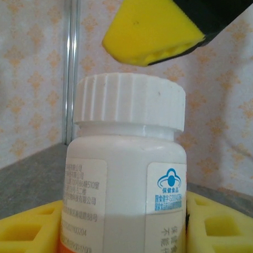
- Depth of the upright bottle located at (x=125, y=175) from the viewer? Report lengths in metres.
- Around 0.060 metres
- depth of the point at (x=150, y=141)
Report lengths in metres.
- Around 0.065 metres
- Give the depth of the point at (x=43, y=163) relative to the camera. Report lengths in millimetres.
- Around 620 millimetres
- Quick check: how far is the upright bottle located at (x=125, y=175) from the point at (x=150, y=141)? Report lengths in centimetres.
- Around 1.3 centimetres
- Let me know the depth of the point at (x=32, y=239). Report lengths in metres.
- Around 0.067 metres
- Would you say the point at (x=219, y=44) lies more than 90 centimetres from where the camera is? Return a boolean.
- False
